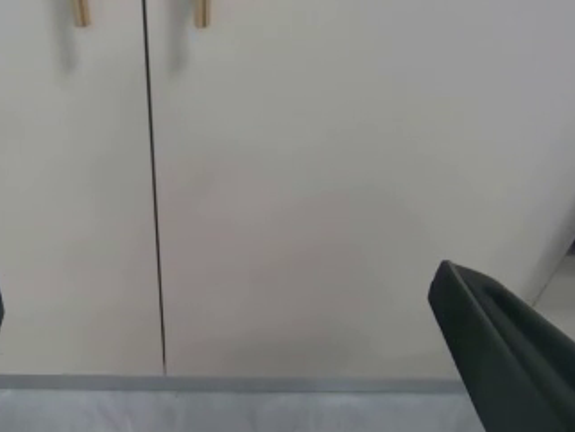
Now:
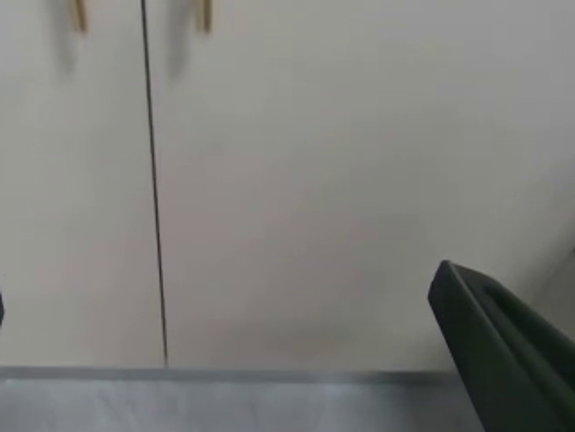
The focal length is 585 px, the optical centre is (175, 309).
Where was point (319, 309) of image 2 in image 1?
[318, 314]
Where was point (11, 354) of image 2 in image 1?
[10, 363]
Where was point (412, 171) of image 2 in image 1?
[409, 172]
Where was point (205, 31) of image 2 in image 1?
[203, 27]
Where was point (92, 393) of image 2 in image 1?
[90, 403]
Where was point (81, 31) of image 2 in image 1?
[83, 26]
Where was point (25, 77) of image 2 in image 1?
[28, 77]
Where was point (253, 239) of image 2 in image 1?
[252, 241]
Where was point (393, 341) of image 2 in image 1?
[392, 347]
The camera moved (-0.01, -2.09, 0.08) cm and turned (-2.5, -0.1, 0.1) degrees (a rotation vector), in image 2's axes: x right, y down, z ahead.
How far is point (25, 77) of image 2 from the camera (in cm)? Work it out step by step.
Same point in image 1: (28, 77)
Lens distortion: small
With the camera's turn undone = (28, 77) rotated by (2.5, 0.1, -0.1) degrees = (26, 47)
Shift in y = 47 - 77 = -30 px
Pixels from centre = 47 - 309 = -262 px
Depth = (focal length * move down - pixels from centre * move ahead) / shift = (585 * (-2.09) - (-262) * 0.08) / (-30) = (-1222.65 - (-20.96)) / (-30) = -1201.69 / (-30) = 40.1 cm
